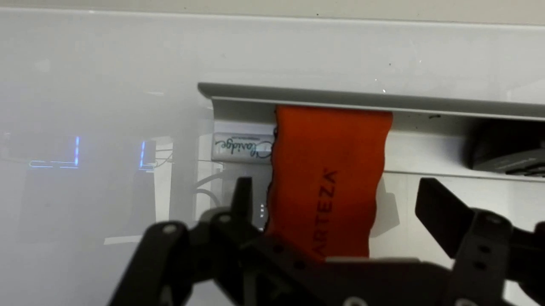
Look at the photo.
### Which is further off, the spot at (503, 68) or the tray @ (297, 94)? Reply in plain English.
Checking the spot at (503, 68) against the tray @ (297, 94), the farther from the camera turns out to be the spot at (503, 68).

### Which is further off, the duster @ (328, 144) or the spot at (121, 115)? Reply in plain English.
Checking the duster @ (328, 144) against the spot at (121, 115), the farther from the camera turns out to be the spot at (121, 115).

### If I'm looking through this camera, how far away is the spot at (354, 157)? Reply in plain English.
From where the picture was taken, the spot at (354, 157) is about 156 mm away.

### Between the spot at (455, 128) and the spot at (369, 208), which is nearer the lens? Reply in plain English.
The nearer to the camera, of the spot at (369, 208) and the spot at (455, 128), is the spot at (369, 208).

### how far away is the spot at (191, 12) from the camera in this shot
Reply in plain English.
Looking through the camera, the spot at (191, 12) is about 217 mm away.

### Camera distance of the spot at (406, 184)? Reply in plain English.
In this image, the depth of the spot at (406, 184) is roughly 208 mm.

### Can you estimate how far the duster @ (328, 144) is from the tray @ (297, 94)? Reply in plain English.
The distance separating the tray @ (297, 94) and the duster @ (328, 144) is roughly 29 mm.

